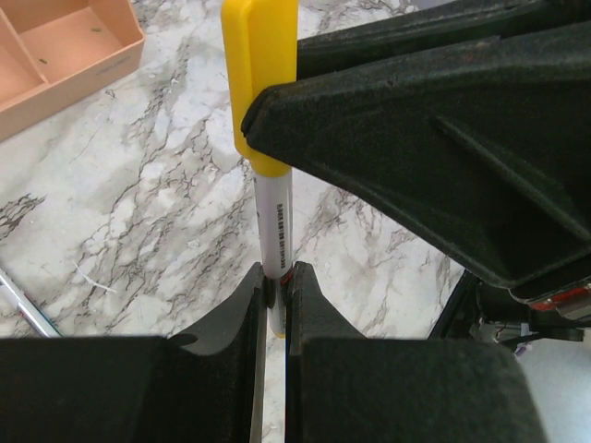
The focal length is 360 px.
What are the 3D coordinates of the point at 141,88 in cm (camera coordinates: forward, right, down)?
(31.7, -13.8, -12.2)

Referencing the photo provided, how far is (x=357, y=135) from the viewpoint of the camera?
2.86 inches

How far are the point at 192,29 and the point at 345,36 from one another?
1.103ft

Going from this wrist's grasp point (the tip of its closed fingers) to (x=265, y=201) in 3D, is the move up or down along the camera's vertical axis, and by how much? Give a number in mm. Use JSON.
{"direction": "up", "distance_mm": 25}

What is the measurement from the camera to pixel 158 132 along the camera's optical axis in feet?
1.042

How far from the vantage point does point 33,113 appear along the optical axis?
0.258 meters

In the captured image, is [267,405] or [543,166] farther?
[267,405]

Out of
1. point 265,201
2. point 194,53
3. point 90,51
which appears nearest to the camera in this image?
point 265,201

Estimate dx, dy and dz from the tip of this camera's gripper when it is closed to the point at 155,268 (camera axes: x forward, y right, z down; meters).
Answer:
(0.149, -0.111, 0.016)

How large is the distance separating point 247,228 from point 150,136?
118mm

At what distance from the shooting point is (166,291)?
30.0cm

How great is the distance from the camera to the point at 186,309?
12.02 inches

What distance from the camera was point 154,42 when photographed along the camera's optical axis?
32.9 centimetres

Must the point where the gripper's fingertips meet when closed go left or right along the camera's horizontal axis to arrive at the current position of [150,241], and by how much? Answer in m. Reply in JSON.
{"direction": "left", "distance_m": 0.116}

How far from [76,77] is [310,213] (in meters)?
0.233

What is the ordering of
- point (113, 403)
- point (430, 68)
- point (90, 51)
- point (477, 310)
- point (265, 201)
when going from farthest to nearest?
point (477, 310)
point (90, 51)
point (265, 201)
point (430, 68)
point (113, 403)

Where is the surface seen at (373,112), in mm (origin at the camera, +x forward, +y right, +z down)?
(68, 14, -22)

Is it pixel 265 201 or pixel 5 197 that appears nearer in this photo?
pixel 265 201

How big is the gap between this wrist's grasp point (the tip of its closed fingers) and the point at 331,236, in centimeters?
24.6

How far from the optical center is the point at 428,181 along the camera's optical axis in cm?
8.2

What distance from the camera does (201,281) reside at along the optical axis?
0.315 metres

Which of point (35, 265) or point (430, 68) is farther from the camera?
point (35, 265)

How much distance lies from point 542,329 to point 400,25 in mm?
441

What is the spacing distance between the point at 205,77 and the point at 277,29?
12.60 inches

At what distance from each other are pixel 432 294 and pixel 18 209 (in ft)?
1.415

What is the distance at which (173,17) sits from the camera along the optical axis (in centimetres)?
34.2

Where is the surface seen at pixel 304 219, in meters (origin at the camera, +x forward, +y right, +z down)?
(0.378, 0.006, -0.007)
